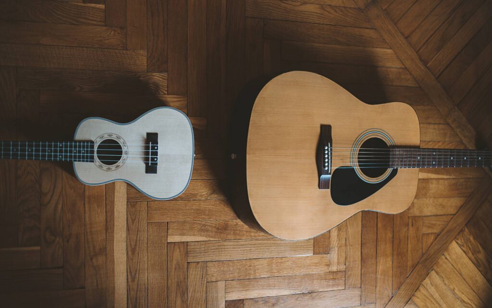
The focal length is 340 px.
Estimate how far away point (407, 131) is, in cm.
88.7
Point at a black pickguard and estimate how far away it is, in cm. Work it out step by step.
Position in the image: (353, 186)
Opposite edges: (329, 188), (396, 174)
Size in pixels = √((396 − 329)² + (188 − 174)²) = 68 px
Physical size ≈ 16.6 cm
Depth = focal length × physical size ÷ size in pixels = 340 × 16.6 ÷ 68 = 83.0 cm
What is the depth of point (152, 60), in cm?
88.6
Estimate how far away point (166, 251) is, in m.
0.901
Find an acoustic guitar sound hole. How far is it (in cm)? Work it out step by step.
Position in the image: (374, 158)
Opposite edges: (372, 177), (375, 137)
Size in pixels = √((375 − 372)² + (177 − 137)²) = 40 px
Physical size ≈ 10.0 cm
Depth = focal length × physical size ÷ size in pixels = 340 × 10.0 ÷ 40 = 85.0 cm
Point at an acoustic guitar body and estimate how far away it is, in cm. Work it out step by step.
Position in the image: (299, 159)
Opposite edges: (246, 163), (418, 144)
Size in pixels = √((418 − 246)² + (163 − 144)²) = 173 px
Physical size ≈ 41.4 cm
Depth = focal length × physical size ÷ size in pixels = 340 × 41.4 ÷ 173 = 81.4 cm
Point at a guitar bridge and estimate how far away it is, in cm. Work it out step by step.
Position in the image: (324, 157)
Opposite edges: (324, 188), (325, 125)
Size in pixels = √((325 − 324)² + (188 − 125)²) = 63 px
Physical size ≈ 14.9 cm
Depth = focal length × physical size ÷ size in pixels = 340 × 14.9 ÷ 63 = 80.4 cm
